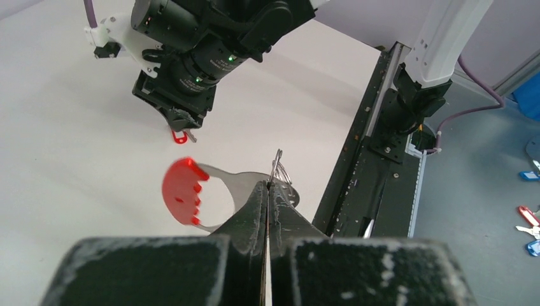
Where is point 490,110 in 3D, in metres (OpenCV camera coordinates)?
(0.549, -0.109, 0.679)

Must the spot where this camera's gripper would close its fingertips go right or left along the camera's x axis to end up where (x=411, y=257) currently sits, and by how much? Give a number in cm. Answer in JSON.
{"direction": "right", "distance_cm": 1.8}

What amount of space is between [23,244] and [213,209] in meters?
0.238

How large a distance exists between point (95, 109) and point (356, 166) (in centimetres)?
47.3

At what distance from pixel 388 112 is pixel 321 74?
17.5 cm

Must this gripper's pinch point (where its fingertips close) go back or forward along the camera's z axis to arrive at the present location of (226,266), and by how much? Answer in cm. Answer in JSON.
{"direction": "back", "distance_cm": 11.4}

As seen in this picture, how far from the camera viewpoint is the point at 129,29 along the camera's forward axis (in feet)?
0.974

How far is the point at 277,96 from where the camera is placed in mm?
567

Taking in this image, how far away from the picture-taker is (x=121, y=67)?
52.4 cm

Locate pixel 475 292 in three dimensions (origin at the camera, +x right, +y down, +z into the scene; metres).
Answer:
(0.317, 0.216, 0.422)

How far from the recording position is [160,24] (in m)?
0.251

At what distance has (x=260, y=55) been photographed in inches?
11.77

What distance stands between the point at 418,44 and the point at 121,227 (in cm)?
52.2

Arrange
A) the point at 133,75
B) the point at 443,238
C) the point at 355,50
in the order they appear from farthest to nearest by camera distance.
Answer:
1. the point at 355,50
2. the point at 133,75
3. the point at 443,238

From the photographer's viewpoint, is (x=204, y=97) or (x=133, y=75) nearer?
(x=204, y=97)

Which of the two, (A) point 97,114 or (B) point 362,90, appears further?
(B) point 362,90

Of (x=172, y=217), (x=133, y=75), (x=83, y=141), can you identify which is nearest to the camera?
(x=172, y=217)

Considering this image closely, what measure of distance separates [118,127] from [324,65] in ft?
1.512

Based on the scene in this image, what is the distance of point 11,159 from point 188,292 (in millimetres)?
520

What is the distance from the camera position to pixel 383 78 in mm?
673

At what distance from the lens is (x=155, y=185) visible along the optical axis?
1.369 ft

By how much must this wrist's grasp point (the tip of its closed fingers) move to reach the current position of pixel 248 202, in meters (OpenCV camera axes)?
(-0.008, 0.002, -0.039)

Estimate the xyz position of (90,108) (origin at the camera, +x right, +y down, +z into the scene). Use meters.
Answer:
(-0.311, -0.079, 0.466)

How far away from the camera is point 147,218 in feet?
1.280

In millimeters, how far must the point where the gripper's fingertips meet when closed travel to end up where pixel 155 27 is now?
200

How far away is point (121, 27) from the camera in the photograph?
0.972 feet

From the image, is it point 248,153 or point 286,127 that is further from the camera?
point 286,127
